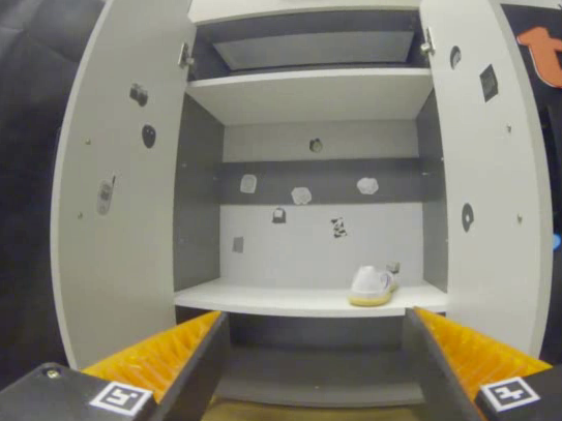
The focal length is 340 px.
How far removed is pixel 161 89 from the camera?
0.527 m

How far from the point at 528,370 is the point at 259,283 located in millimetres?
801

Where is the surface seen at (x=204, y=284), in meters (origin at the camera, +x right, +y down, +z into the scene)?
(-0.174, 0.193, 0.725)

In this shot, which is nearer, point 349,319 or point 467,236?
point 467,236

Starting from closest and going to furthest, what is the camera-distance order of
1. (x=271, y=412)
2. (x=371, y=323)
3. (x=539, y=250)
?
(x=539, y=250) → (x=271, y=412) → (x=371, y=323)

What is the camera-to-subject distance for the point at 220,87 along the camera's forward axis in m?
0.631

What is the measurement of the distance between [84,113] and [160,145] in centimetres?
20.2

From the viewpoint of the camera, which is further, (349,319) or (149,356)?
(349,319)

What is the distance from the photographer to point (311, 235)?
0.836 meters

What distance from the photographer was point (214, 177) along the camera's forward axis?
0.835 meters

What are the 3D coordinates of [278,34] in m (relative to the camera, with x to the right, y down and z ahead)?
(-0.014, -0.456, 0.667)

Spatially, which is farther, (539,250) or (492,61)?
(492,61)

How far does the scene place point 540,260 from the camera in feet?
0.722

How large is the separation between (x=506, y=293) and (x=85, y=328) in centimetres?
48.0

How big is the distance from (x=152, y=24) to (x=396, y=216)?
73.0cm

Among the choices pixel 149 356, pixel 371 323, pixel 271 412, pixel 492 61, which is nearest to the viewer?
pixel 149 356

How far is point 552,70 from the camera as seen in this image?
73.9 centimetres

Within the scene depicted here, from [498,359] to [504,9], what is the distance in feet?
4.463

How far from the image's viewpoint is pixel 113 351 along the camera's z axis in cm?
37.6

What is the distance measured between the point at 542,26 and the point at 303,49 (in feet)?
3.099

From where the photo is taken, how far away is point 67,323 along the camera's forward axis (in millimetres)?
305

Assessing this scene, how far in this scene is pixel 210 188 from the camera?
0.811 metres

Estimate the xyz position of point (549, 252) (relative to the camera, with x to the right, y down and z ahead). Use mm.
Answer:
(230, 50, 219)
